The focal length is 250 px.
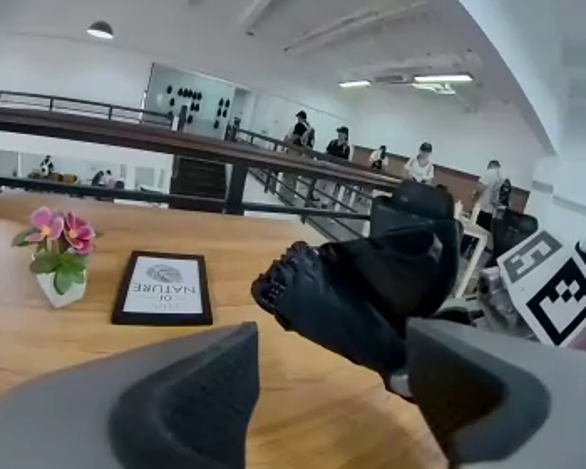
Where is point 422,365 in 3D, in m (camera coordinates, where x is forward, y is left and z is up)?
(0.073, -0.041, -0.045)

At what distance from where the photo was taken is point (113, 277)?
421 millimetres

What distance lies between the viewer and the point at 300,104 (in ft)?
15.073

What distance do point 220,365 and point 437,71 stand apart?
5.053 meters

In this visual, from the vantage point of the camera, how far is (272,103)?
15.293 ft

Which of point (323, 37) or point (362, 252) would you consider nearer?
point (362, 252)

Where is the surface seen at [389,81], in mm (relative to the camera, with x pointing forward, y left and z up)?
(4060, -1794, 2938)

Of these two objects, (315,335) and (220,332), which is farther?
(315,335)

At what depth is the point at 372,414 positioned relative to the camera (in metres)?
0.296

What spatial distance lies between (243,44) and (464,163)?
16.965 feet

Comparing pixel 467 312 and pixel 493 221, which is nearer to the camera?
pixel 467 312

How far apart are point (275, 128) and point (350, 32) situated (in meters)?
2.284

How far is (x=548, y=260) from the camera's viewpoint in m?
0.141

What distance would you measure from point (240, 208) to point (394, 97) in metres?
4.974

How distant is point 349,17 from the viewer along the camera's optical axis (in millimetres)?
3089

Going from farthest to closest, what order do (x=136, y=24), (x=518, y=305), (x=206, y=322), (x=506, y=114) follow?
(x=136, y=24) → (x=506, y=114) → (x=206, y=322) → (x=518, y=305)

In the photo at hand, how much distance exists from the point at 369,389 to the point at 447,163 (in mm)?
4806

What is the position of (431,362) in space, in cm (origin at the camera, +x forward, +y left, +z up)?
(6.8, -4.1, -4.1)

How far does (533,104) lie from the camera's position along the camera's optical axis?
158.1 cm

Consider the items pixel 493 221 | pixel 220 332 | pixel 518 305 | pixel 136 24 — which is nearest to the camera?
pixel 220 332

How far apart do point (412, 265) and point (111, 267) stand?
1.672 ft

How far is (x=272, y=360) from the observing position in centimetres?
36.0

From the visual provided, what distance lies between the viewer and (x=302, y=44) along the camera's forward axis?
4307 millimetres
